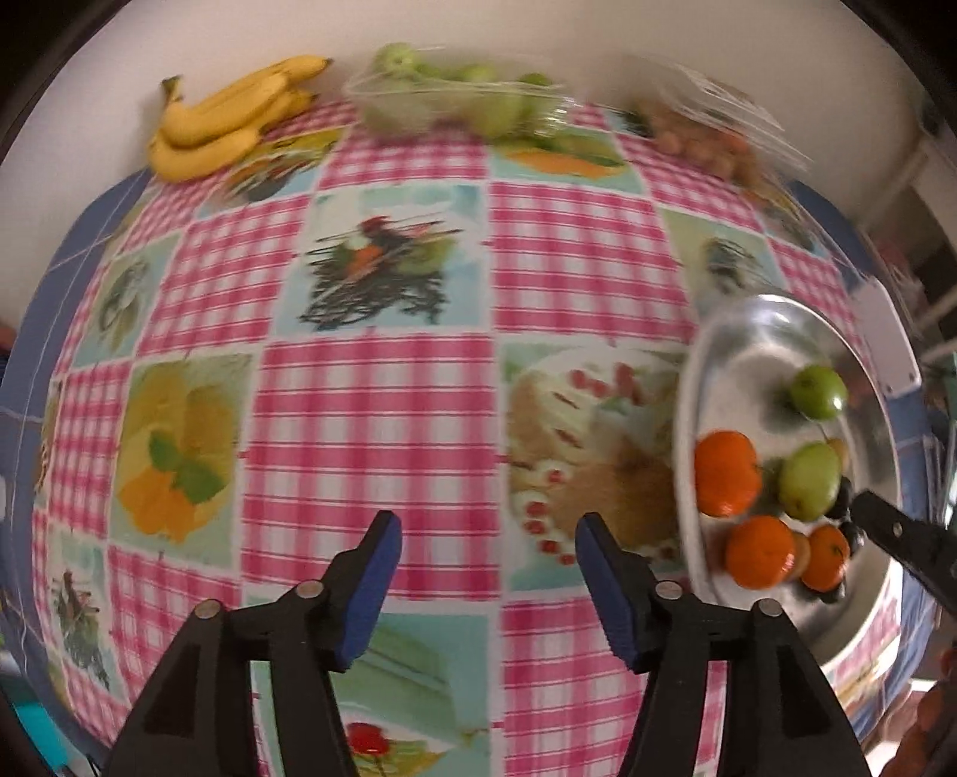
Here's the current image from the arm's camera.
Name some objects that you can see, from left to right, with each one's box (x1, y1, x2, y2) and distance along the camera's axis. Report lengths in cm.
green apple: [463, 91, 524, 140], 19.9 cm
orange fruit: [694, 430, 762, 518], 12.5 cm
orange fruit: [724, 515, 796, 590], 12.1 cm

